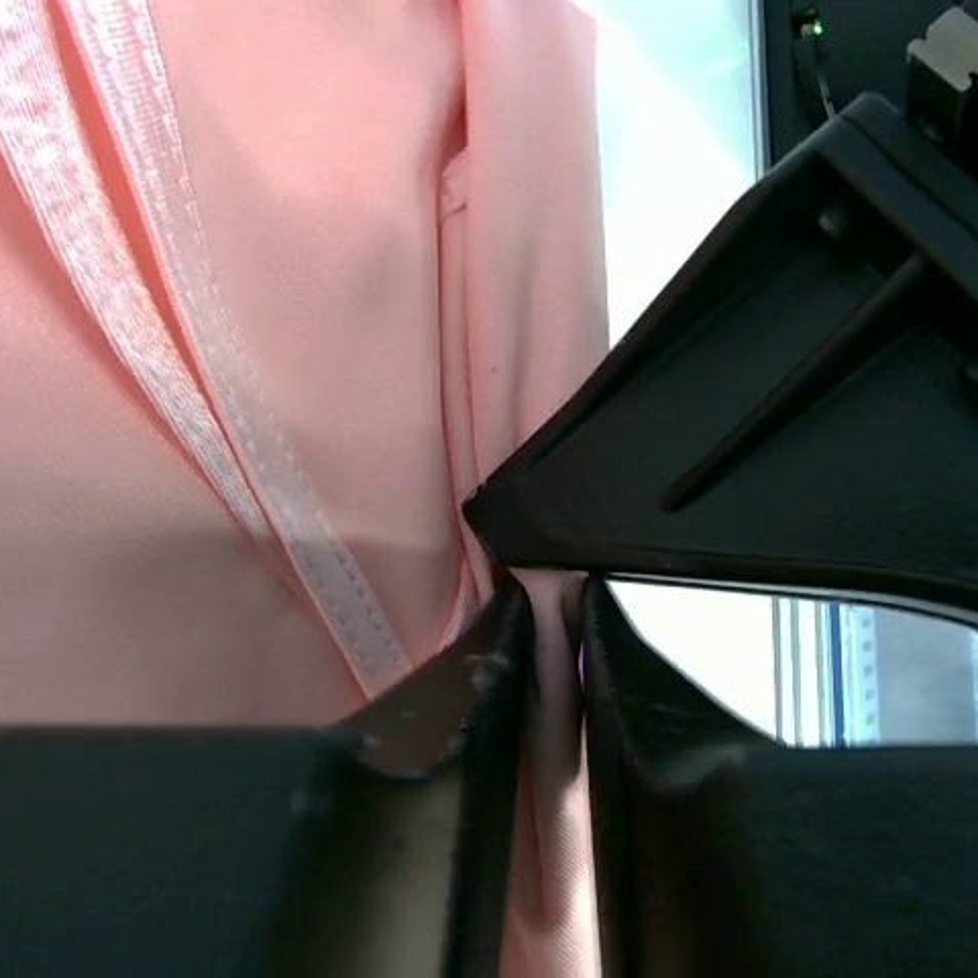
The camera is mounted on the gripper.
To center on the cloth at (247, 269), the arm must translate left.
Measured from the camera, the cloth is 11.1 cm away.
